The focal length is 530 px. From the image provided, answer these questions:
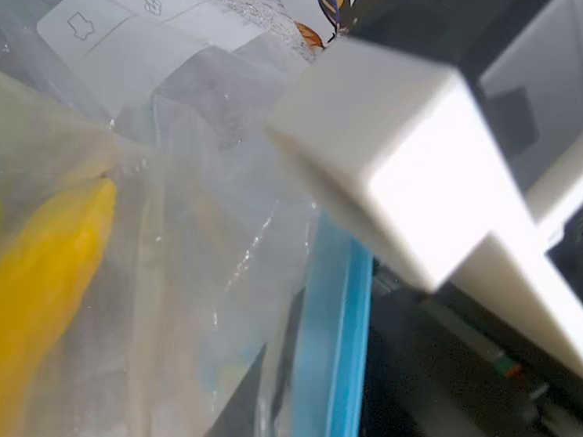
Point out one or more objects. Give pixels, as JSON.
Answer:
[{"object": "blue zip strip", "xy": [324, 374]}]

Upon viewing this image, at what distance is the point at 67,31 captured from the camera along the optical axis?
0.766 ft

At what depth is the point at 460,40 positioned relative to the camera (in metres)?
0.076

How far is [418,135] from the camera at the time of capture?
0.073 metres

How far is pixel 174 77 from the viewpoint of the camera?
0.821 ft

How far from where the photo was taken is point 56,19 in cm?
23.2
